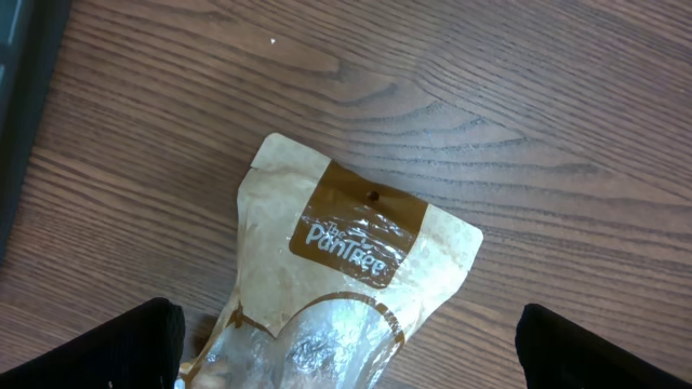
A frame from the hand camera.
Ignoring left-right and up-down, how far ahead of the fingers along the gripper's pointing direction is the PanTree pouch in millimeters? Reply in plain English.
About 109 mm, forward only.

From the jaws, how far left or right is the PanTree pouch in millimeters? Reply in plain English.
Approximately 6 mm to the right.

